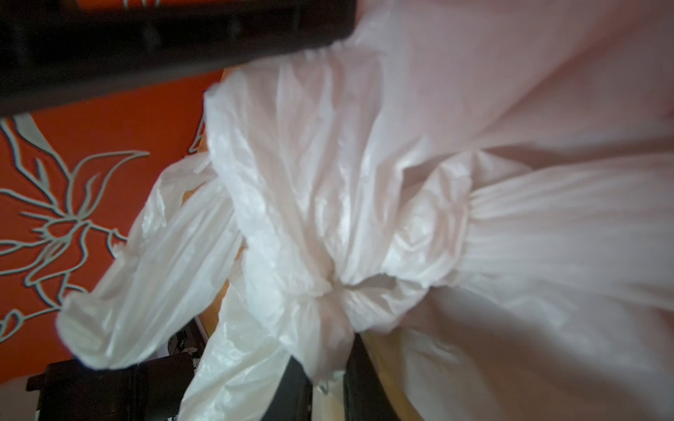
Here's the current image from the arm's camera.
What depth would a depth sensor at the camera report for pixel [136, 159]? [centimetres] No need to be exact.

The distance between the lens and pixel [136, 159] is 45 cm.

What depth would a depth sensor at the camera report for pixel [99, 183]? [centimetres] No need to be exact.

The distance between the lens and pixel [99, 183] is 43 cm.

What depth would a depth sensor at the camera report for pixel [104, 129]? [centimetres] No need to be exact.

The distance between the lens and pixel [104, 129] is 41 cm.

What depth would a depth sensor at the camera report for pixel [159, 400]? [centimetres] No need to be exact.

The distance between the lens and pixel [159, 400] is 27 cm.

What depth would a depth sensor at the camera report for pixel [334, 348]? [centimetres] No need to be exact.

The distance between the lens and pixel [334, 348] is 8 cm.

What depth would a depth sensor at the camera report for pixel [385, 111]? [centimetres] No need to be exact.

The distance between the lens and pixel [385, 111] is 6 cm.

